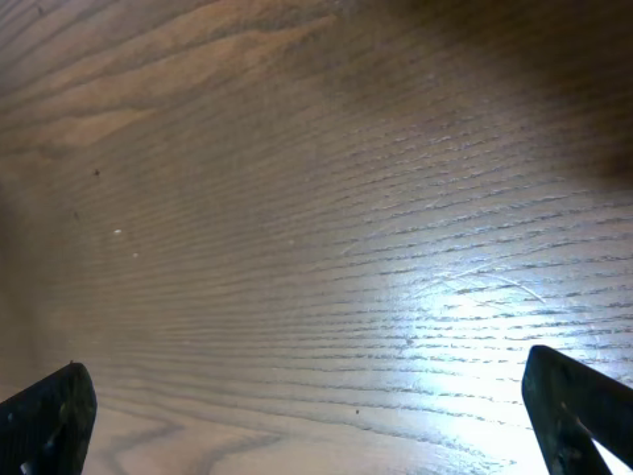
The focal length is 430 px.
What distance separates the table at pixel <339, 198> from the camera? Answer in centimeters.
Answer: From the lens, the table at pixel <339, 198> is about 17.5 cm away.
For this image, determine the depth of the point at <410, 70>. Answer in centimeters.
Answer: The distance between the lens and the point at <410, 70> is 15.0 cm.
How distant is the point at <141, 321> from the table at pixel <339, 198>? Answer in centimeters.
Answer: Measured in 3D, the distance from the table at pixel <339, 198> to the point at <141, 321> is 15.6 cm.
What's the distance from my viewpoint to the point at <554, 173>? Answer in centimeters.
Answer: The point at <554, 173> has a depth from the camera of 13.9 cm.
